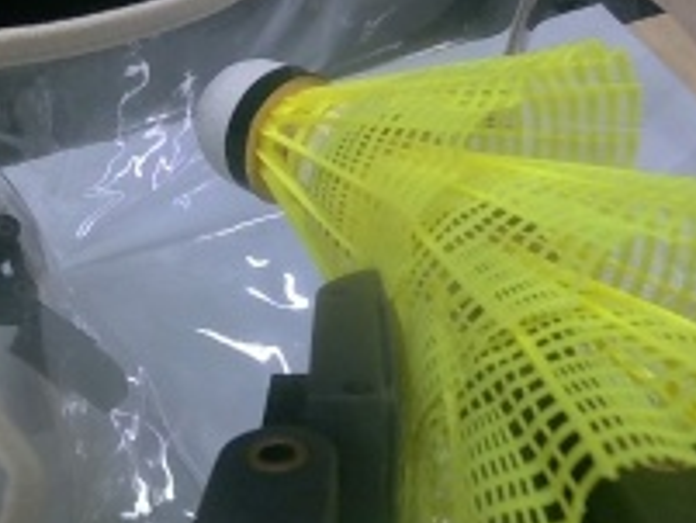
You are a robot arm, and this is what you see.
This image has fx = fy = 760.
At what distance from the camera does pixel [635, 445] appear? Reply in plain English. Pixel [635, 445] lies at roughly 6.8 centimetres from the camera.
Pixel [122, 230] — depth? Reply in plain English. Relative to the camera, pixel [122, 230] sits at a depth of 37.6 centimetres.
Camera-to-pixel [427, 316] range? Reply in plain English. Looking through the camera, pixel [427, 316] is about 9.0 centimetres away.
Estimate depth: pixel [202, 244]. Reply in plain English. Pixel [202, 244] is at a depth of 37.3 centimetres.
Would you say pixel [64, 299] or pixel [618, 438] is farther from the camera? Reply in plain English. Comparing how far pixel [64, 299] and pixel [618, 438] are from the camera, the farther is pixel [64, 299].
